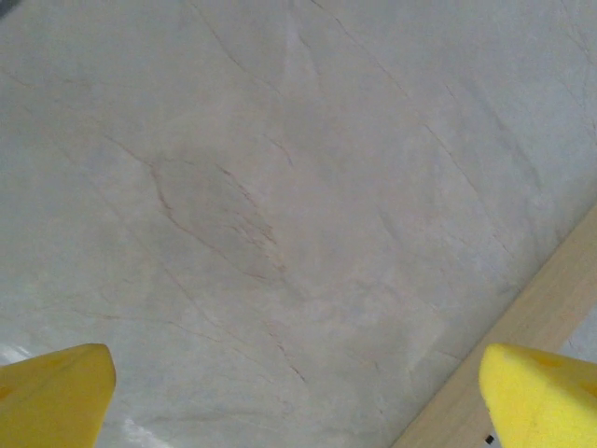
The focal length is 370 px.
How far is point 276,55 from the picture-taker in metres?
0.160

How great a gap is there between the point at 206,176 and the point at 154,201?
0.95 inches

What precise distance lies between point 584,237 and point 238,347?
0.670 ft

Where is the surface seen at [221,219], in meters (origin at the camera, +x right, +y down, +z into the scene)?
(-0.032, -0.002, 0.163)

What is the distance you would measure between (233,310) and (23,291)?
8.5 cm

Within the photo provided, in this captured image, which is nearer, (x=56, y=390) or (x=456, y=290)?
(x=56, y=390)

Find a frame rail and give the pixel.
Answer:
[522,342]

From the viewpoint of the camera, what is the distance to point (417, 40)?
17.7cm

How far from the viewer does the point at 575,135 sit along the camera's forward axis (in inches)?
8.27

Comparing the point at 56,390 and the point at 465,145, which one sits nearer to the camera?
the point at 56,390

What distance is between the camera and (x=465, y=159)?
193 mm

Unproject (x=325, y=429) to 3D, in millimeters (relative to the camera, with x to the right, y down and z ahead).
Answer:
(17, 108, 191)

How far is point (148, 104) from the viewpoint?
0.490 feet

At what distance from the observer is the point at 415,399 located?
20.4 centimetres

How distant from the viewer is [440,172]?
7.48 inches

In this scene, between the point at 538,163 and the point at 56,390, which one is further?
the point at 538,163

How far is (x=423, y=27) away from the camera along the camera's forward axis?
0.177 meters

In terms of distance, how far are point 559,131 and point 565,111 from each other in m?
0.012
